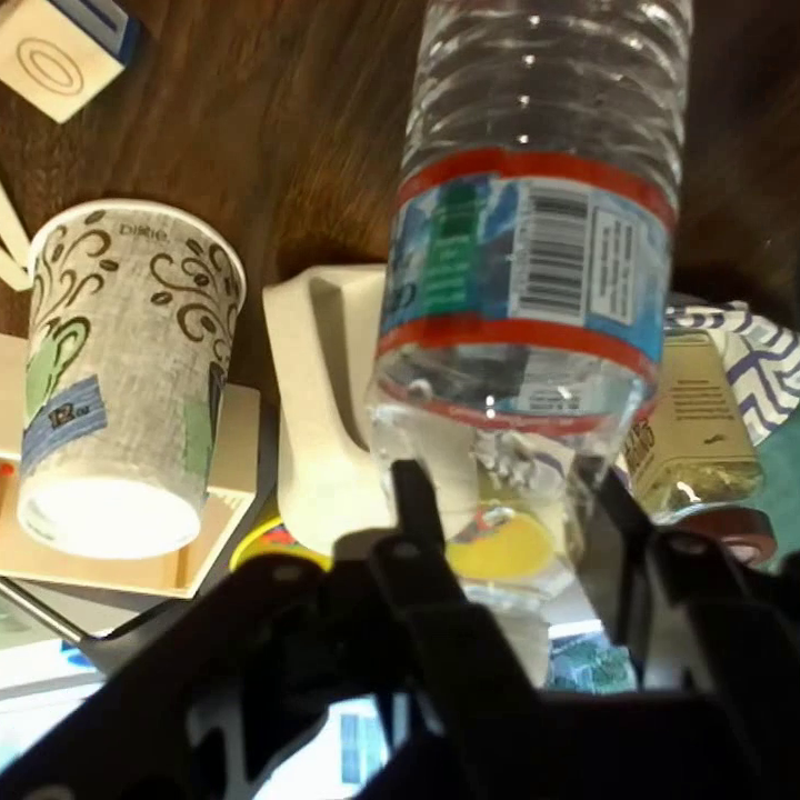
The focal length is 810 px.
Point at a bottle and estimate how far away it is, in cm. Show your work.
Location: (537, 198)
Edge pixels: (383, 307), (661, 346)
Apparent size = √((661 − 383)² + (346 − 307)²) = 281 px
Physical size ≈ 5.6 cm
Depth = focal length × physical size / apparent size = 810 × 5.6 / 281 = 16.1 cm
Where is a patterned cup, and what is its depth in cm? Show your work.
Location: (137, 270)
Edge pixels: (124, 558), (141, 201)
Apparent size = √((141 − 124)² + (558 − 201)²) = 357 px
Physical size ≈ 13.3 cm
Depth = focal length × physical size / apparent size = 810 × 13.3 / 357 = 30.2 cm
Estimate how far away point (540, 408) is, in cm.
15.1
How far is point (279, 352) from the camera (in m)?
0.30
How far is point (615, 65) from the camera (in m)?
0.16
